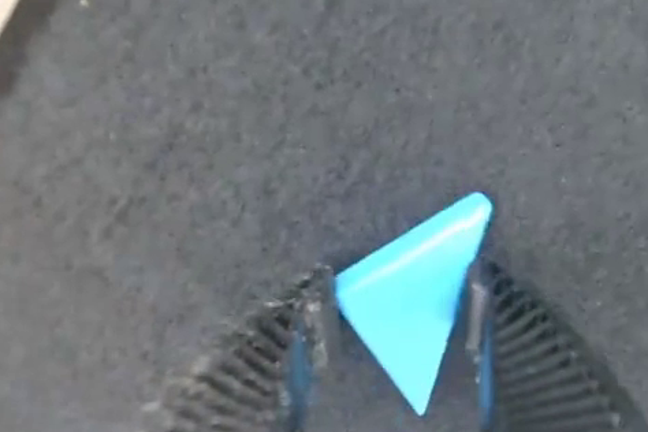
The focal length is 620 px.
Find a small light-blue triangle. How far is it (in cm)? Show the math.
Position in the image: (414, 293)
Edge pixels: (347, 269), (457, 306)
Apparent size = sqrt((457 - 347)^2 + (306 - 269)^2) = 116 px
Physical size: about 2.3 cm
Depth = focal length * physical size / apparent size = 620 * 2.3 / 116 = 12.3 cm
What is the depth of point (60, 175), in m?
0.11
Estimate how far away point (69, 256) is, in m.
0.12
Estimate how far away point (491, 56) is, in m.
0.11
